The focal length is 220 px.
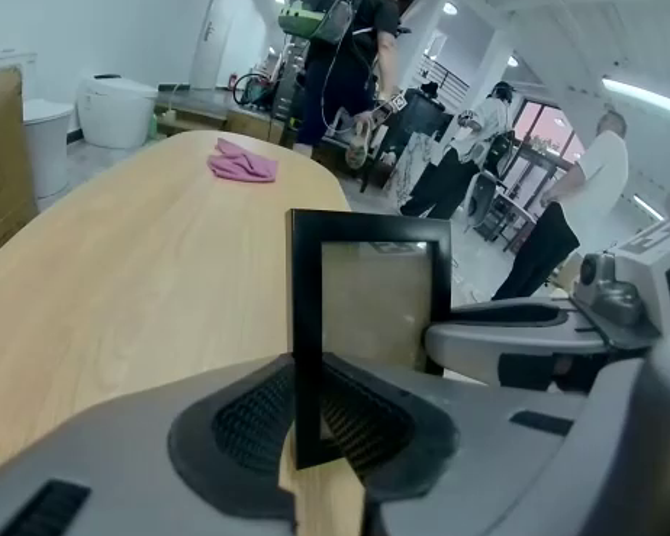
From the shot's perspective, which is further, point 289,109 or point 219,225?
point 289,109

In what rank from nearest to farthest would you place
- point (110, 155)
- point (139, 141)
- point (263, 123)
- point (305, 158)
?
point (305, 158)
point (110, 155)
point (139, 141)
point (263, 123)

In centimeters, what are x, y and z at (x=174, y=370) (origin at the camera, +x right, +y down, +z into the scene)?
(-12.1, 8.3, 13.6)

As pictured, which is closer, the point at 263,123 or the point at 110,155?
the point at 110,155

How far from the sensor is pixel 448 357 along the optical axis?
4.76 inches

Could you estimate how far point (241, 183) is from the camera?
38.3 centimetres

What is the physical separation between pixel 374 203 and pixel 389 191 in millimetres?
491

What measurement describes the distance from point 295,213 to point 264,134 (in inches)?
98.18

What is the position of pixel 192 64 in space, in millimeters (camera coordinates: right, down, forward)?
(-1921, -2869, 1911)

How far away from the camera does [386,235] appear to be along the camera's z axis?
0.410 ft

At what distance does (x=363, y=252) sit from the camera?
121mm

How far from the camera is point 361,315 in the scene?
0.124 meters

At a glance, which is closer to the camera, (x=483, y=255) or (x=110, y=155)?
(x=110, y=155)

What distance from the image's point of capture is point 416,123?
2288 mm

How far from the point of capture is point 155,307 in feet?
0.519

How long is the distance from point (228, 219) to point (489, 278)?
2.451 meters

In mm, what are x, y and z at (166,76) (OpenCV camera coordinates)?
(-1906, -2243, 1525)

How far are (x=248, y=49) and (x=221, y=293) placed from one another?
6414mm

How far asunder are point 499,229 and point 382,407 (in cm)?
439.5

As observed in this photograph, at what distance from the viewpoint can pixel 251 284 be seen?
230 mm

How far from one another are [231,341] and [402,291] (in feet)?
0.483

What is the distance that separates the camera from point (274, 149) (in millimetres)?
632

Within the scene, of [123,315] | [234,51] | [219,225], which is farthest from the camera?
[234,51]
